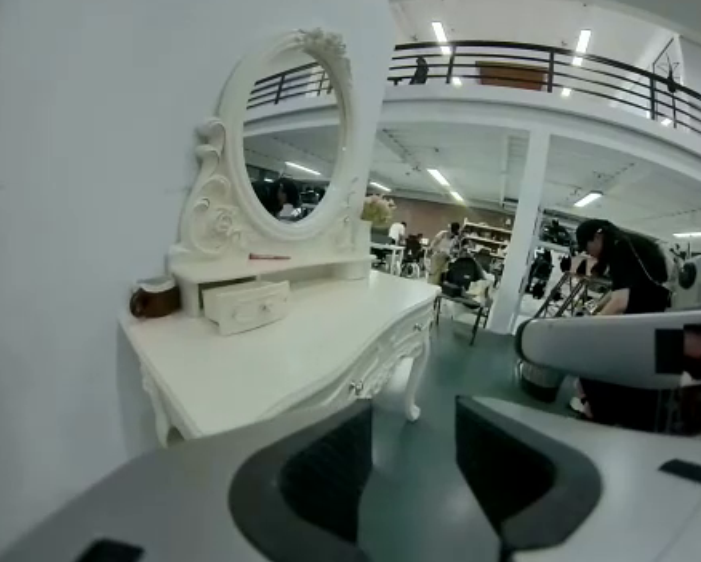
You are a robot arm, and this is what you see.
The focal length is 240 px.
hey which is further back, point x=285, y=431 or point x=234, y=146
Options: point x=285, y=431 | point x=234, y=146
point x=234, y=146
Need the closer of point x=487, y=313 and point x=386, y=290 to the camera.
Options: point x=386, y=290 | point x=487, y=313
point x=386, y=290
distance from camera to point x=383, y=359?
Options: 35.9 centimetres | 66.6 centimetres | 19.3 centimetres
66.6 centimetres
Compared with point x=231, y=423, is point x=626, y=340 farther from the camera?
Options: No | Yes
No
So how far is point x=383, y=359 from point x=386, y=290?
Options: 50.8 centimetres | 15.1 centimetres | 93.2 centimetres | 27.7 centimetres
27.7 centimetres
